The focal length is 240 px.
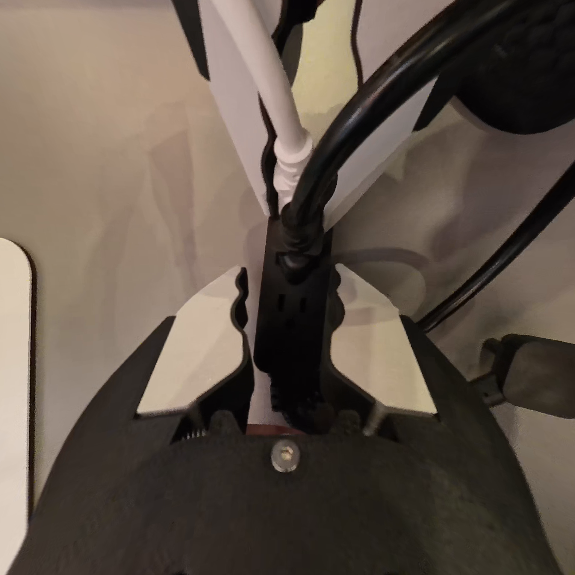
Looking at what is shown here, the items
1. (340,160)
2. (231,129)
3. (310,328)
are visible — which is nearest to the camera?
(340,160)

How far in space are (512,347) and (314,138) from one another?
6.61 inches

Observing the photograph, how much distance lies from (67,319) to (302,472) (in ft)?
0.644

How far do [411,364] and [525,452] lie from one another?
0.154m

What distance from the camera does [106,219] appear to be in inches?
6.69

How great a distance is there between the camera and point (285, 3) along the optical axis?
2.45 inches

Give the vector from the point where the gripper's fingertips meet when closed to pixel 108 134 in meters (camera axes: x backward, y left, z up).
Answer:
(-0.031, 0.129, 0.099)

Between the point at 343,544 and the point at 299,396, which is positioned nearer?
the point at 343,544

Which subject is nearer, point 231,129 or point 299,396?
point 231,129

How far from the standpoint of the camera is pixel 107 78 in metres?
0.176

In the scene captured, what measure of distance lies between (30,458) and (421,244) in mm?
297

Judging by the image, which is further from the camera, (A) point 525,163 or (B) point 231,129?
(A) point 525,163

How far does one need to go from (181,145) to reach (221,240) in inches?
2.93

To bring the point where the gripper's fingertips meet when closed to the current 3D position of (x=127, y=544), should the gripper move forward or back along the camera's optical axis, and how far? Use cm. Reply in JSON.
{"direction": "back", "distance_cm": 10.4}

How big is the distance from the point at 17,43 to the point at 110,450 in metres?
0.302

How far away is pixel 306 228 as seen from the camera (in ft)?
0.282

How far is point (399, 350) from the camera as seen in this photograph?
3.01 inches

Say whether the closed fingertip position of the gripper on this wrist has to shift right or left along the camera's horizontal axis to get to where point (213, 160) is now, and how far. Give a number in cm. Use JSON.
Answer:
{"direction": "left", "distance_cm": 5.2}

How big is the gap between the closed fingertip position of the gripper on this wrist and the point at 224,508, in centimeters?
11.2

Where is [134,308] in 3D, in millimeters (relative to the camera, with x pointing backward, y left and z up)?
(-165, 105, -14)

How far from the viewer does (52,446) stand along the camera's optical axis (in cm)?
16.1

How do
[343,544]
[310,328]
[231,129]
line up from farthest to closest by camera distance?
[310,328] > [231,129] > [343,544]

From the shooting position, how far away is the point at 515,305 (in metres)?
0.154

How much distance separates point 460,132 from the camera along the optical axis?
0.162 metres

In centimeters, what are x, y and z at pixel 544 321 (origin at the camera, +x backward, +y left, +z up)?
(-15.2, -16.2, -2.1)

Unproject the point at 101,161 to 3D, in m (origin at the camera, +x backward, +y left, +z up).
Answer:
(-0.173, 0.133, 0.090)

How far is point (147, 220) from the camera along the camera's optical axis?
169 mm
